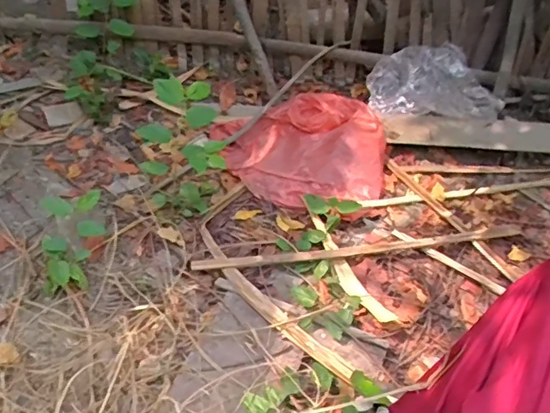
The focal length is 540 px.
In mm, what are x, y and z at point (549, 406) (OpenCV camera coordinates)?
(256, 186, 514)

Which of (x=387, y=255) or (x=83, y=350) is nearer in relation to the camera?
(x=83, y=350)

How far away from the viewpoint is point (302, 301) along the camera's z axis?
3.077 feet

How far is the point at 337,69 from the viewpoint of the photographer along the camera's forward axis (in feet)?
4.697

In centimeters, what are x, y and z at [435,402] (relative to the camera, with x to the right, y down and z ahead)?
(18.6, 22.6, 63.3)

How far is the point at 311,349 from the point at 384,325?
15.1cm

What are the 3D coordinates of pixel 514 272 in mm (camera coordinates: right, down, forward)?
(477, 132, 1096)

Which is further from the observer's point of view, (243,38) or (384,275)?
(243,38)

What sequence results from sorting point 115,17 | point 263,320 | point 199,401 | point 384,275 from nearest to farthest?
point 199,401 < point 263,320 < point 384,275 < point 115,17

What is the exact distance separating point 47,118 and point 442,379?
102.7cm

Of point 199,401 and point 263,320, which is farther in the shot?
point 263,320

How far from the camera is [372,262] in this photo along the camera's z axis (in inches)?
42.05

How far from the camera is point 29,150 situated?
1164 mm

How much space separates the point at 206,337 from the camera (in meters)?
0.873

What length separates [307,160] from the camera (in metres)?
1.204

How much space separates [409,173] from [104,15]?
0.815 meters

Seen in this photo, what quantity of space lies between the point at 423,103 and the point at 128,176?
2.378 ft

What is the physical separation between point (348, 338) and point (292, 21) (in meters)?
0.839

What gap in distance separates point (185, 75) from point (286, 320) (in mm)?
776

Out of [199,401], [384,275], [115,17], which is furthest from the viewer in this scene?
[115,17]

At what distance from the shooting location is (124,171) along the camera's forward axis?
116.6 centimetres

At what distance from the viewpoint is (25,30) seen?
4.486 ft

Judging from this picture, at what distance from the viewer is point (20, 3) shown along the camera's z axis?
1.491 m
